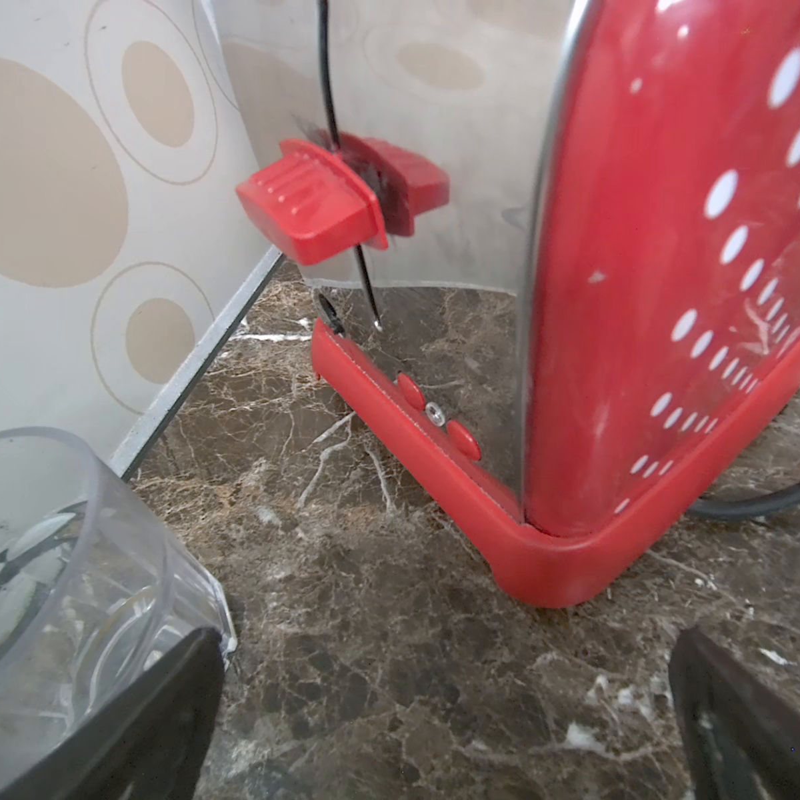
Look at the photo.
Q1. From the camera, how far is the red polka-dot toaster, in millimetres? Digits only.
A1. 67

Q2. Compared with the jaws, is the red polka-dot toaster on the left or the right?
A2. right

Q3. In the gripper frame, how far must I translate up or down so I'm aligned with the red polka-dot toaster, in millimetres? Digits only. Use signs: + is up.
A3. 82

